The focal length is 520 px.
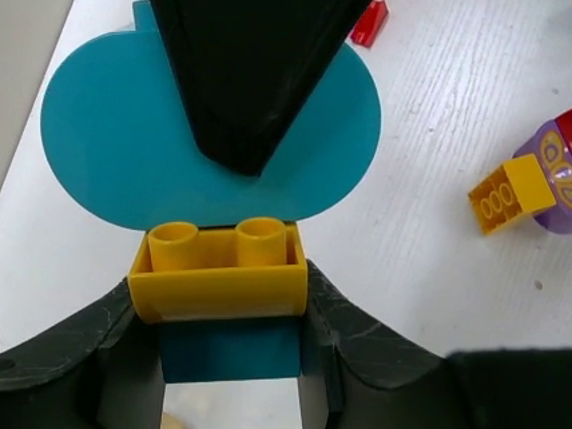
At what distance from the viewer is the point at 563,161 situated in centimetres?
30.2

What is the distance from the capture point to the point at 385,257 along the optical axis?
383 millimetres

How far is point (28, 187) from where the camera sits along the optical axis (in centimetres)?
51.0

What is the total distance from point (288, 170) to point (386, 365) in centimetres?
4.3

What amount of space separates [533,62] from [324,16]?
1.105 ft

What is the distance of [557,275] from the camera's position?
1.129 ft

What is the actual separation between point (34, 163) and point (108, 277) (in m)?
0.15

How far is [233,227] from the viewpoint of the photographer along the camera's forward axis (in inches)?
4.25

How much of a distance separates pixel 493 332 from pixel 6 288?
0.44 metres

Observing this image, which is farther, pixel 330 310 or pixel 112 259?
pixel 112 259

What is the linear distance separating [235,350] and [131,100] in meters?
0.06

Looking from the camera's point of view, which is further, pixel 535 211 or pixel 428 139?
pixel 428 139

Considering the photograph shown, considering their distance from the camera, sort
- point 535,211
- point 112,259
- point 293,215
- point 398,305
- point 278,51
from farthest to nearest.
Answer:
point 112,259
point 398,305
point 535,211
point 293,215
point 278,51

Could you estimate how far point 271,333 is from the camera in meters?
0.11

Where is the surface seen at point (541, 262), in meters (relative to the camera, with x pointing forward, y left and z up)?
(0.348, -0.165, -0.031)

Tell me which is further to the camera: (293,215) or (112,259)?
(112,259)

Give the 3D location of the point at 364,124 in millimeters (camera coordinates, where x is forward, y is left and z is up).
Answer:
(98, -14, 17)

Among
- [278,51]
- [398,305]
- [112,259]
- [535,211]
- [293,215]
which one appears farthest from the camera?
[112,259]

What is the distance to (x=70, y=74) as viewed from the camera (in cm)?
9.4

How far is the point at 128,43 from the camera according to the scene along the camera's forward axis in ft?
0.30

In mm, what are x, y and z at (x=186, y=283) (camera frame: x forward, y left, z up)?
(95, 18, -13)

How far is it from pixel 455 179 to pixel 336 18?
1.027ft

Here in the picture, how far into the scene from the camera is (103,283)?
1.518ft
